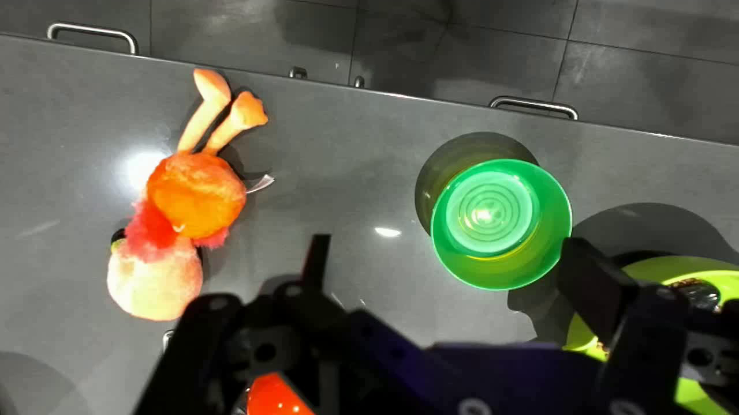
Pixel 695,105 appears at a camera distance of 130.8 cm.
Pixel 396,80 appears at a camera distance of 133.3 cm.
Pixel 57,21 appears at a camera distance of 134.2 cm.
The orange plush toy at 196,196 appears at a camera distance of 35.2 cm.
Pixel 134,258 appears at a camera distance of 37.5 cm.
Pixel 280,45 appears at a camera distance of 132.6 cm.
